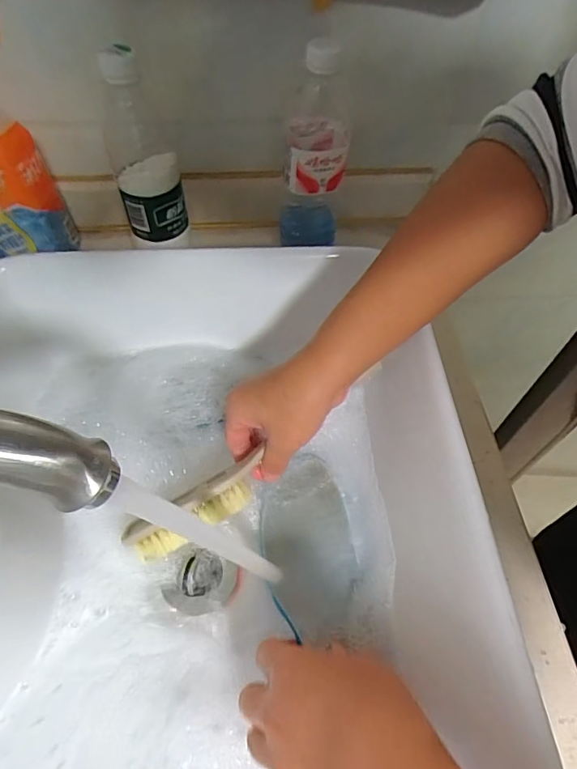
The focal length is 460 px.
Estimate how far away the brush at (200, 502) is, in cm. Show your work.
Edge pixels: (122, 542), (262, 458)
True size parallel to the image plane ≈ 12.0 cm
Size in the image = √((262 − 122)² + (542 − 458)²) = 163 px
Distance = focal length × true size ÷ size in the image = 460 × 12.0 ÷ 163 = 33.9 cm
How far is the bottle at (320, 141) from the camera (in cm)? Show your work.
Edge pixels: (322, 37), (312, 246)
True size parallel to the image plane ≈ 22.0 cm
Size in the image = √((322 − 312)² + (246 − 37)²) = 209 px
Distance = focal length × true size ÷ size in the image = 460 × 22.0 ÷ 209 = 48.4 cm
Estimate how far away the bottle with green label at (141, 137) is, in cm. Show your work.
Edge pixels: (111, 45), (171, 248)
True size parallel to the image plane ≈ 20.3 cm
Size in the image = √((171 − 111)² + (248 − 45)²) = 212 px
Distance = focal length × true size ÷ size in the image = 460 × 20.3 ÷ 212 = 44.0 cm
